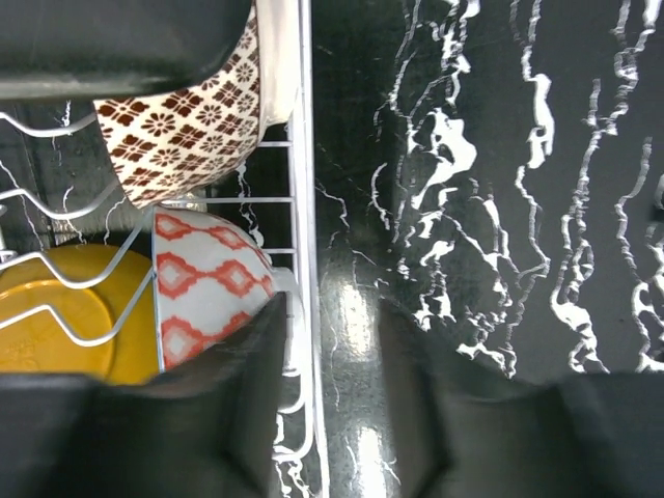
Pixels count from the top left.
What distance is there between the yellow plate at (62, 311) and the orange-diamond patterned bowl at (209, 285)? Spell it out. eleven centimetres
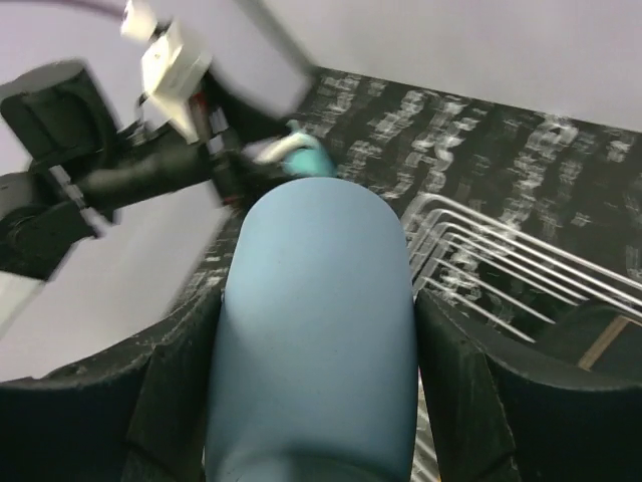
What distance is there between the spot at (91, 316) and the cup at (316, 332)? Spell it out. eighty-one centimetres
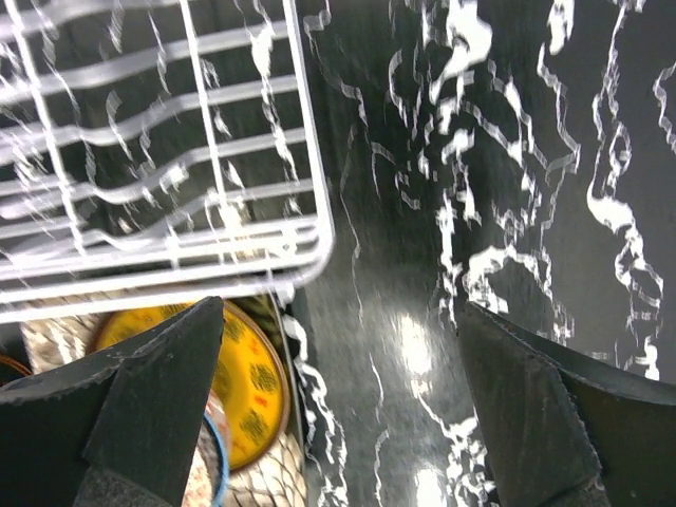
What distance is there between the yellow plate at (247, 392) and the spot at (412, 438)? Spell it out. twelve centimetres
